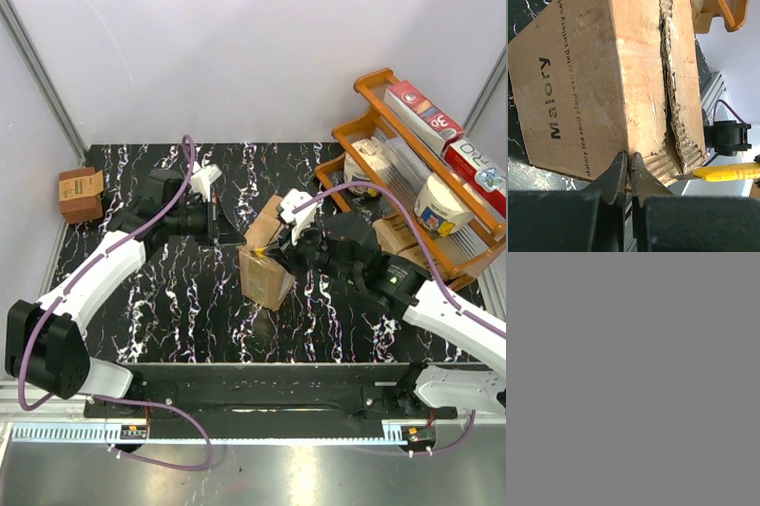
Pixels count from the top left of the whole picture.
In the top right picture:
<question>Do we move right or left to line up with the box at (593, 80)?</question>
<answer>left</answer>
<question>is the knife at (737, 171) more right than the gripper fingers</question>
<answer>yes</answer>
